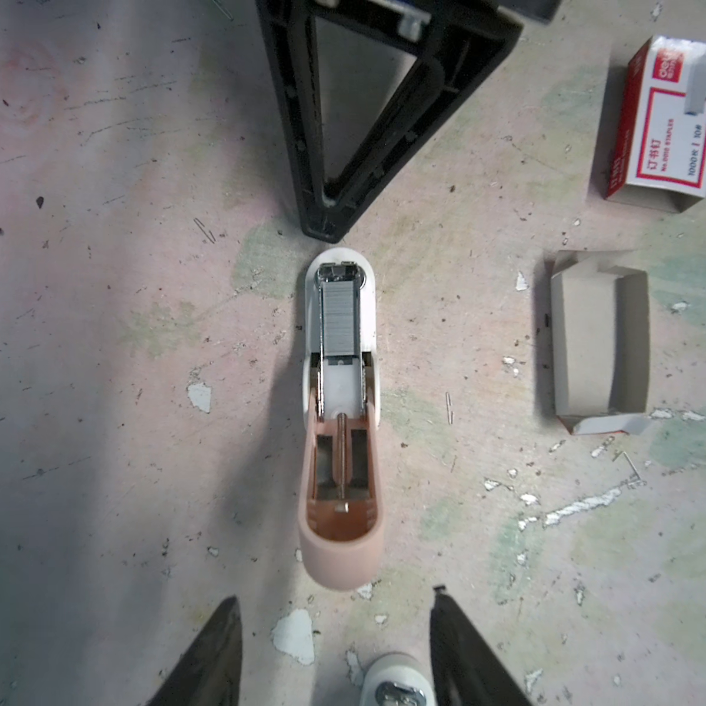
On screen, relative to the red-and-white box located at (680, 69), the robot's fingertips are lower.
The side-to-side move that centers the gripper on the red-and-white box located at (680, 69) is 13.0 cm right.
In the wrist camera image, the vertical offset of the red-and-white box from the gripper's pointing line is 11.9 cm up.
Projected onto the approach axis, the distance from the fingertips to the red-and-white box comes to 11.7 cm.
